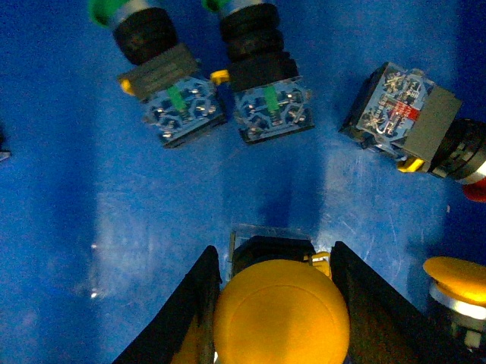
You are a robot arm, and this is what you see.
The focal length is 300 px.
Prompt: Estimate depth: point (187, 12). (Unit: inches)
Response: around 6.7 in

Prompt: Looking at this photo, what's the depth of the yellow button at pixel (281, 322)? (Unit: inches)
Response: around 3.1 in

Prompt: Guess how far point (284, 78) is from the lens. (Unit: inches)
Response: around 5.5 in

Prompt: How much distance lies between point (284, 78) and the yellow button at pixel (281, 322), point to point? (Unit: inches)
Response: around 4.1 in

